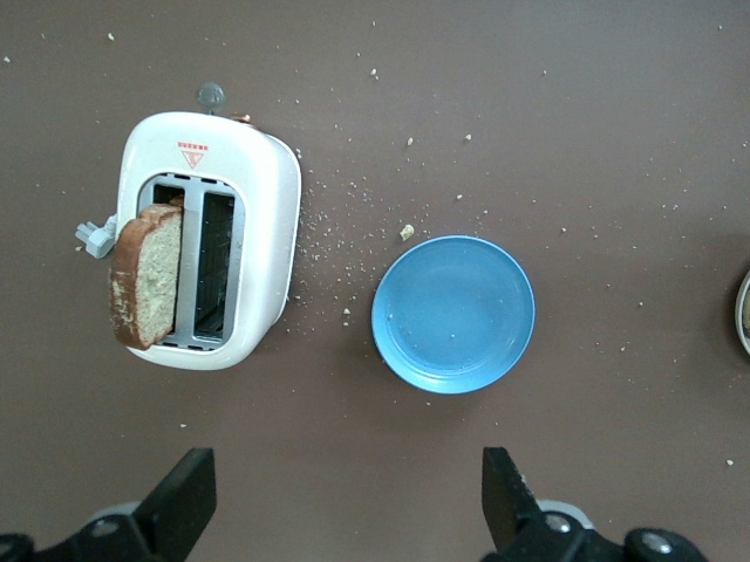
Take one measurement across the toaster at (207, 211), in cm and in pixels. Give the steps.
Actual span: about 21.7 cm
Opposite edges: (192, 369), (217, 116)
Span in pixels = sqrt((217 - 192)^2 + (369 - 116)^2) = 254 px
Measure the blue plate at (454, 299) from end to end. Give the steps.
Actual span: about 19.6 cm
Opposite edges: (373, 314), (533, 314)
Span in pixels = 533 - 373 = 160 px
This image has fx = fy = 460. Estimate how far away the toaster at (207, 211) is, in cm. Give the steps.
Distance from the camera = focal length * actual span / span in pixels = 460 * 21.7 / 254 = 39.3 cm
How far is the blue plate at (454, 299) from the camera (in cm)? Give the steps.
Distance from the camera = focal length * actual span / span in pixels = 460 * 19.6 / 160 = 56.4 cm
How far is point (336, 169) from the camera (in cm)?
52.8
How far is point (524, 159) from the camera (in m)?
0.535
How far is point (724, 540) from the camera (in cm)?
65.8
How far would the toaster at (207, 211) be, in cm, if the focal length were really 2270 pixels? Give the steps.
Distance from the camera = focal length * actual span / span in pixels = 2270 * 21.7 / 254 = 193.9 cm
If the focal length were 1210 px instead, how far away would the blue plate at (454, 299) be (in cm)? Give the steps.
Distance from the camera = focal length * actual span / span in pixels = 1210 * 19.6 / 160 = 148.2 cm
